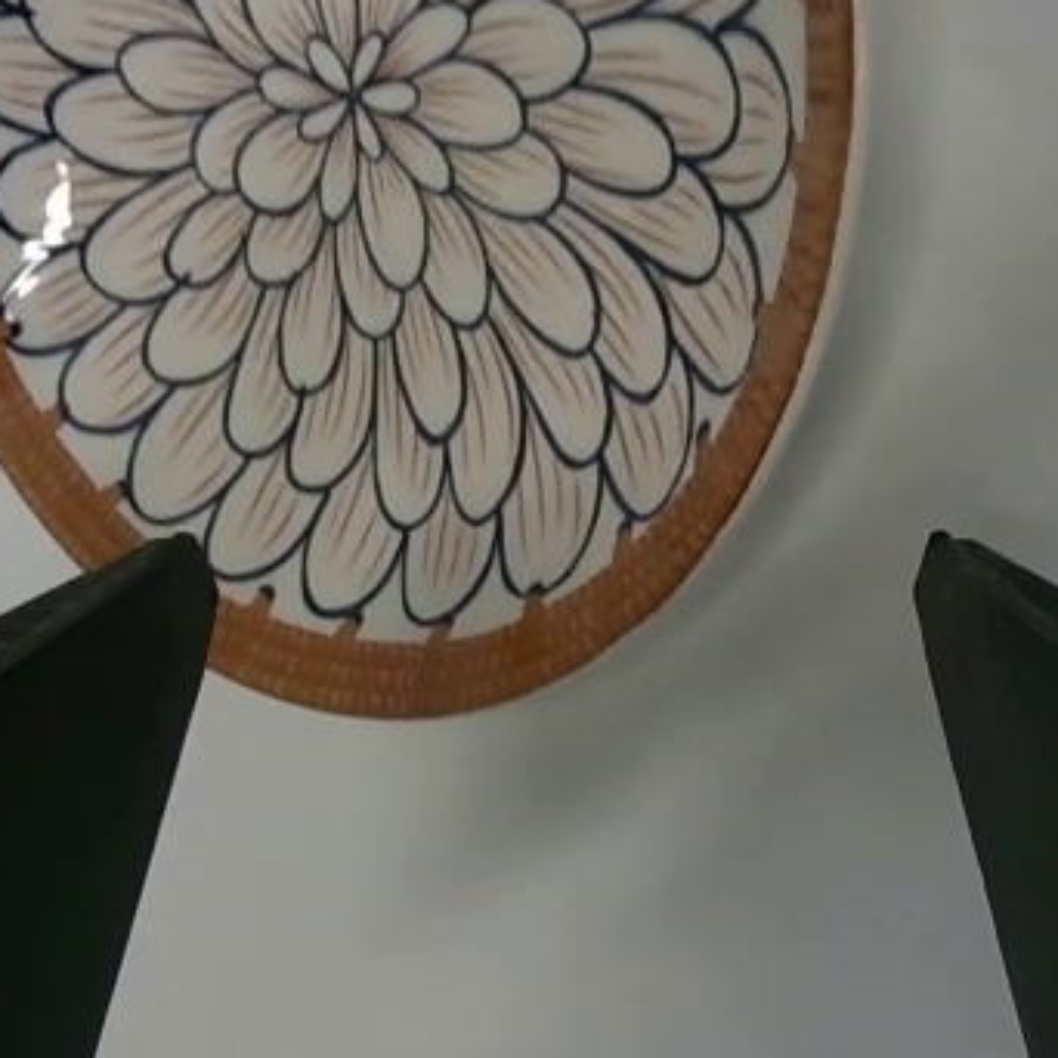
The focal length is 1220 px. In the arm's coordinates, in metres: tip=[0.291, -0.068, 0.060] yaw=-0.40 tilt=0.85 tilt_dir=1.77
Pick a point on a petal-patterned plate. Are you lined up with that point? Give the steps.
Petal-patterned plate: at (357, 41)
Spot straight below the gripper: (667, 514)
Offset right in the image ≈ -0.070 m
Offset up in the image ≈ 0.070 m
Image right, in the arm's axes = (cos(yaw), sin(yaw)) = (cos(-0.40), sin(-0.40)) = (0.921, -0.389)
Image up, in the arm's axes = (-sin(yaw), cos(yaw)) = (0.389, 0.921)
Move = offset right × image right + offset up × image up = -0.070 × (0.921, -0.389) + 0.070 × (0.389, 0.921) = (-0.037, 0.092) m
Goal = tip + move = (0.291, -0.068) + (-0.037, 0.092) = (0.254, 0.024) m
Distance to move = √((-0.037)² + 0.092²) = 0.099 m
Lined up (within 0.02 m)? 0.099 ≥ 0.02, so no
